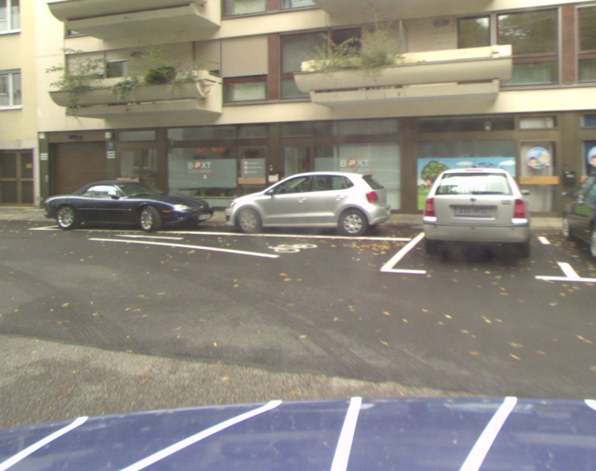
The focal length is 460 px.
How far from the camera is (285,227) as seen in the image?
34.1ft

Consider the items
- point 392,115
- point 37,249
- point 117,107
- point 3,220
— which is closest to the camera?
point 37,249

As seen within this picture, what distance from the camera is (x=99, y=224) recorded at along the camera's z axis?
40.5 feet

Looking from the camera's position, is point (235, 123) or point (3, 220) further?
point (3, 220)

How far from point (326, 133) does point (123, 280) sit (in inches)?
468

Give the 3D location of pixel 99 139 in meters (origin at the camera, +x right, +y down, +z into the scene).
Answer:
(-6.84, -3.43, 16.88)

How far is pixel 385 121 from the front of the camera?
12620 mm

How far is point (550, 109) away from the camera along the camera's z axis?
1069 cm

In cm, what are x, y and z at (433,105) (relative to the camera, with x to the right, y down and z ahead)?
(364, -344, 1147)

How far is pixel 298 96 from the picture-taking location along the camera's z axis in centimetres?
1375

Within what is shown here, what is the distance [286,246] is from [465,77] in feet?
18.6

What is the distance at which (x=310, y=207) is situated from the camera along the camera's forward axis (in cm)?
1016

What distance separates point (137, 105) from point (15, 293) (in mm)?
8612

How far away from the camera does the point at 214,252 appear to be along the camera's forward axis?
369 inches

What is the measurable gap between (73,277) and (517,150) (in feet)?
33.6

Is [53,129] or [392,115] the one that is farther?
[53,129]

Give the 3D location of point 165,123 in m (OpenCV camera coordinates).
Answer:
(-4.32, -3.75, 15.60)

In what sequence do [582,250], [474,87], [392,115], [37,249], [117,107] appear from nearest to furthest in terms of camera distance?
[582,250] → [37,249] → [474,87] → [392,115] → [117,107]

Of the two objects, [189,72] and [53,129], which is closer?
[189,72]

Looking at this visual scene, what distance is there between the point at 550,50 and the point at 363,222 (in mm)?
9452

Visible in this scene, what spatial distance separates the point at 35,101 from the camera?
1767 cm

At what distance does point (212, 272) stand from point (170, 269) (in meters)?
0.84

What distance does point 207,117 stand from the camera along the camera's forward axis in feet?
48.7
